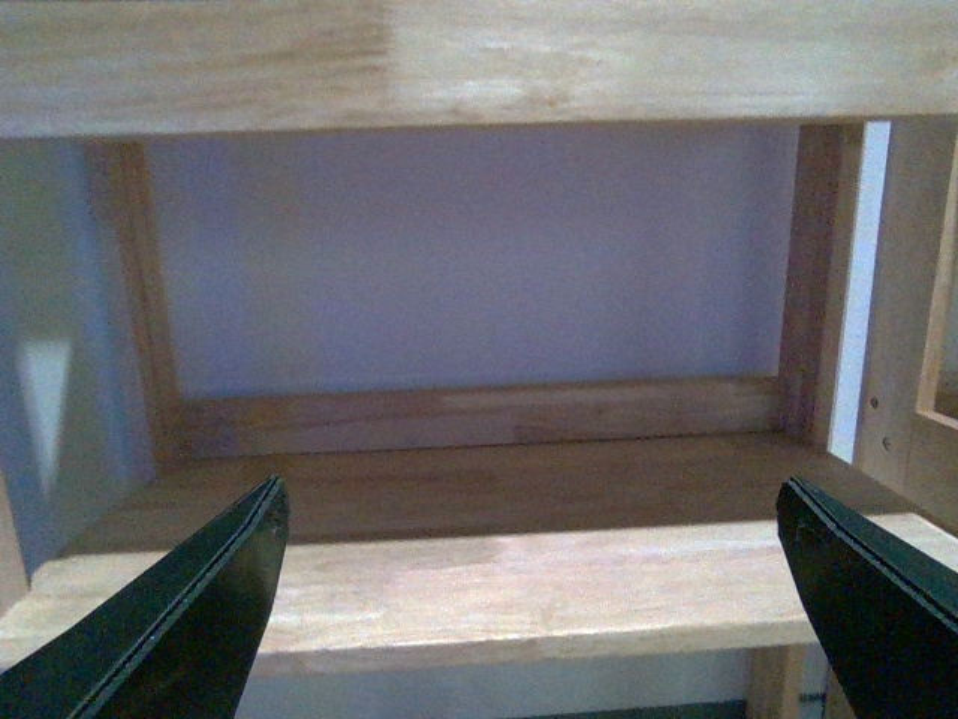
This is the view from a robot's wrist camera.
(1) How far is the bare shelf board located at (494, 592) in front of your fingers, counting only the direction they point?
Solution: 0.176 m
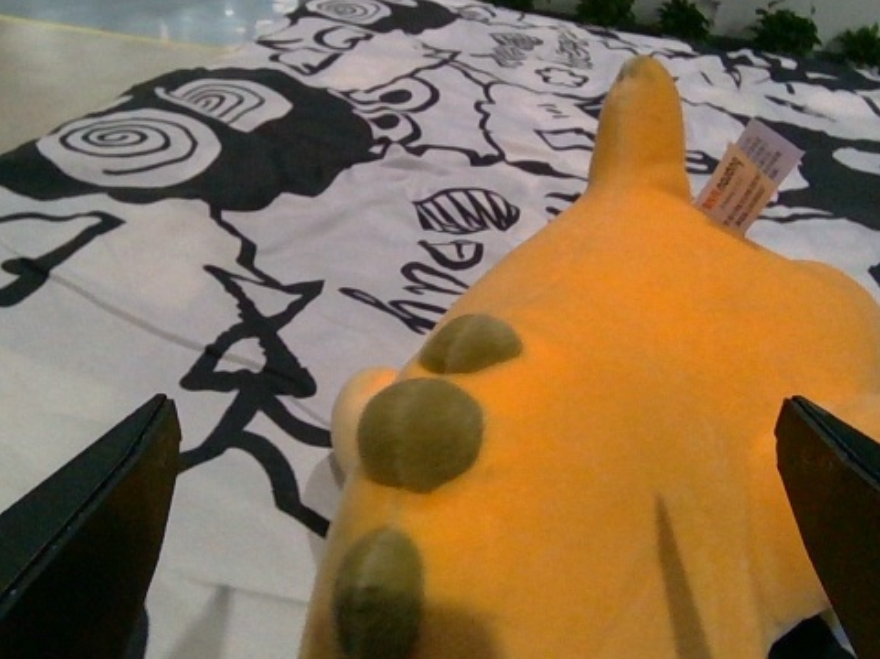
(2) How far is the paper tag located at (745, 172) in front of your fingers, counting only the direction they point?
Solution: 0.150 m
